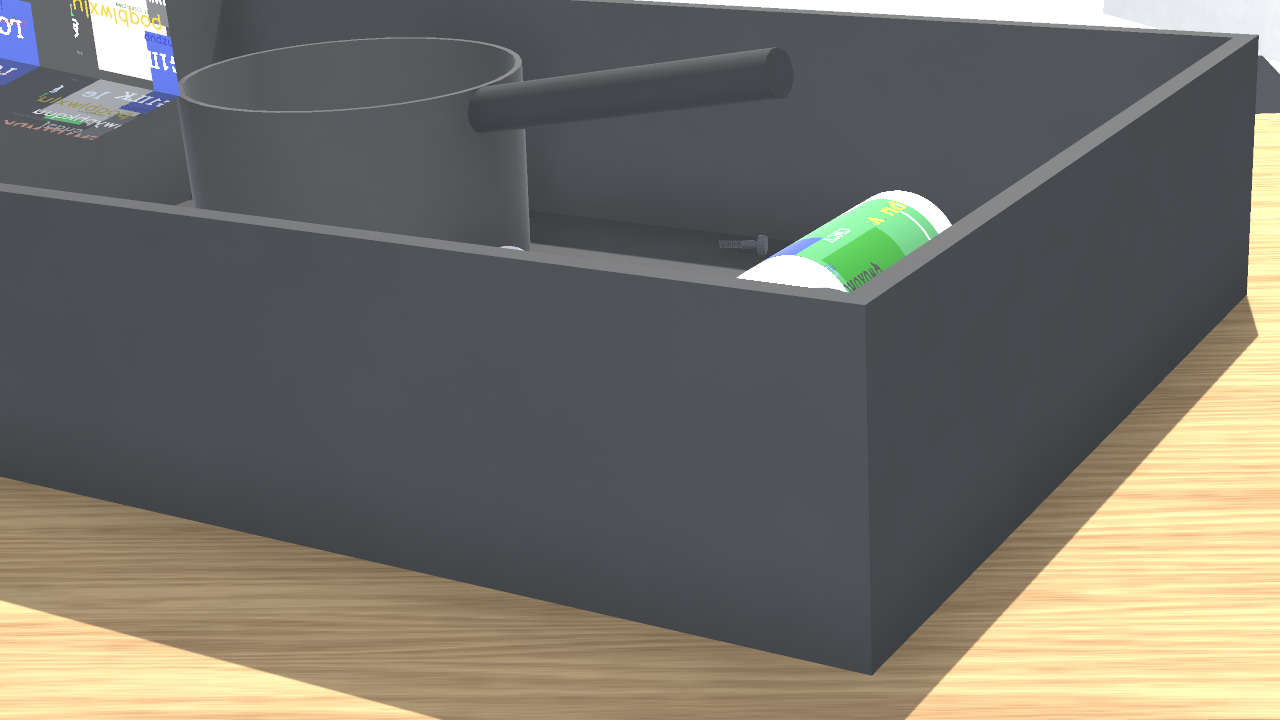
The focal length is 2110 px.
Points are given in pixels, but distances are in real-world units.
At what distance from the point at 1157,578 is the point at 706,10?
45.5cm

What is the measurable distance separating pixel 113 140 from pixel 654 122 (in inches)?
11.91

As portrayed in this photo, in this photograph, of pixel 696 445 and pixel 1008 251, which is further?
pixel 1008 251

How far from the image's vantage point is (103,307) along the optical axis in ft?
2.546

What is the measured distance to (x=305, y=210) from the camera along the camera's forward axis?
0.982 meters

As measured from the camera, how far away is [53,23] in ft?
3.136

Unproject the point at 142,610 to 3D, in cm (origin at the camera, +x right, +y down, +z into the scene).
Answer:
(-16.9, 8.5, 71.8)

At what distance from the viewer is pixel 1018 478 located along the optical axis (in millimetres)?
737

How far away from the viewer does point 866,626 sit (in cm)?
64.3

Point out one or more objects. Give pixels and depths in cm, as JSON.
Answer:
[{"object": "bolt", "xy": [757, 244], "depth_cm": 105.0}]

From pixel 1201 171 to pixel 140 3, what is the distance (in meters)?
0.497

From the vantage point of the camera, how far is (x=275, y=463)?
2.477 feet

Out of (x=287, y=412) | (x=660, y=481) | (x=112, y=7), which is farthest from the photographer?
(x=112, y=7)

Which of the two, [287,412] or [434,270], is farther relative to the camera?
[287,412]

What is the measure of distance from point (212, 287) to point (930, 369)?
0.258 metres

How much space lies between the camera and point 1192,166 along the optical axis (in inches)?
34.11

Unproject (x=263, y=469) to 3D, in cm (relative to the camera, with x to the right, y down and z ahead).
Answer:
(-13.5, 3.9, 75.9)

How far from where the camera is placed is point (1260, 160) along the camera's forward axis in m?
1.182
